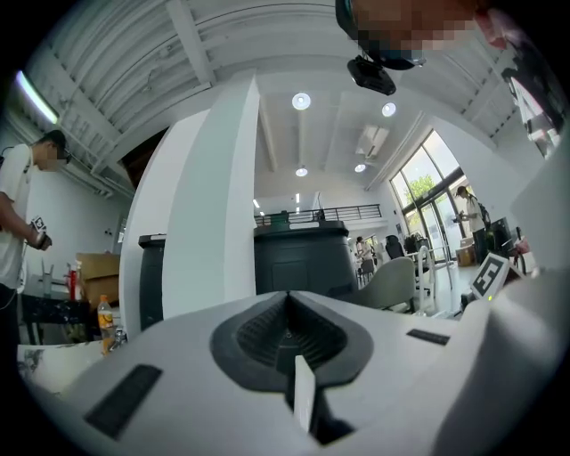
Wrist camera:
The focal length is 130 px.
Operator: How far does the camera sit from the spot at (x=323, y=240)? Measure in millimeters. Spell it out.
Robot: six hundred seven millimetres
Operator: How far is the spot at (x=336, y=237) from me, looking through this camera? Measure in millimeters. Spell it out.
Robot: six hundred twenty-four millimetres
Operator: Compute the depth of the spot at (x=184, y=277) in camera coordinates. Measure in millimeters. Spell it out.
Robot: two hundred seventy-six millimetres
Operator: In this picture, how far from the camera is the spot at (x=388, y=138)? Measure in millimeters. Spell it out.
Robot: three thousand eight hundred thirty-four millimetres
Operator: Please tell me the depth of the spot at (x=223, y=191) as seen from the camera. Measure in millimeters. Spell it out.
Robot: three hundred forty-one millimetres
